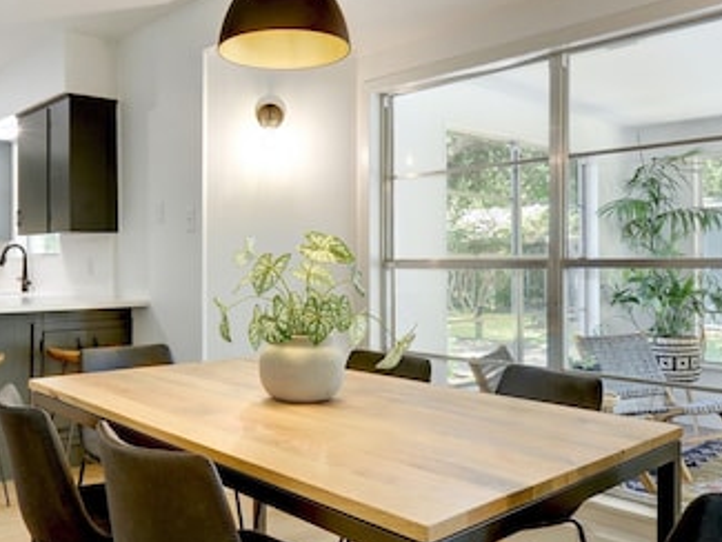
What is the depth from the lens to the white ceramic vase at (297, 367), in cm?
184.3
